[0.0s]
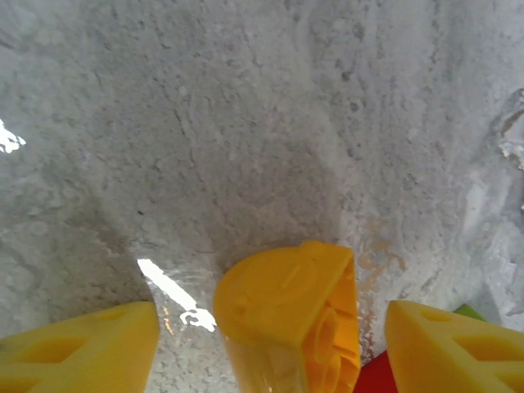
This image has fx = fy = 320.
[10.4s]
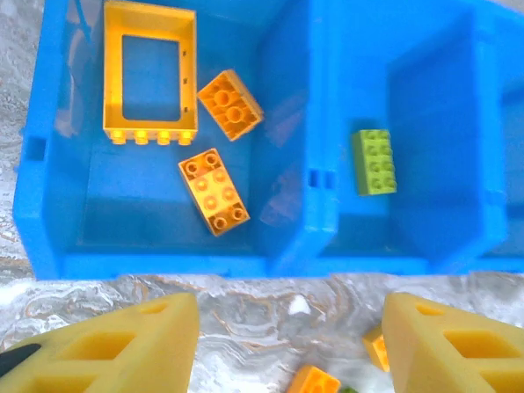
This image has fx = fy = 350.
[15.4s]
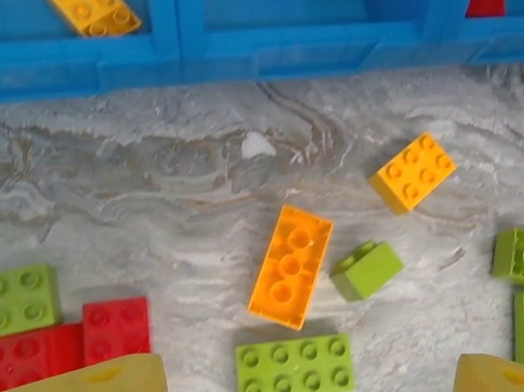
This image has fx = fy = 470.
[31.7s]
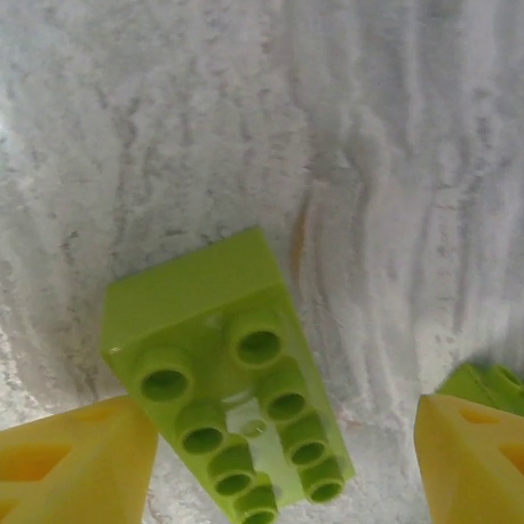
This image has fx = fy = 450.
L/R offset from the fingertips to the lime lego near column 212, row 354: 12 millimetres to the left
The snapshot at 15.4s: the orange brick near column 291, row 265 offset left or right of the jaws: 9 millimetres to the left
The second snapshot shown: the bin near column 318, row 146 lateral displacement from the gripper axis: 17 millimetres to the right
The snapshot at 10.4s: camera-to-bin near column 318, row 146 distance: 211 millimetres
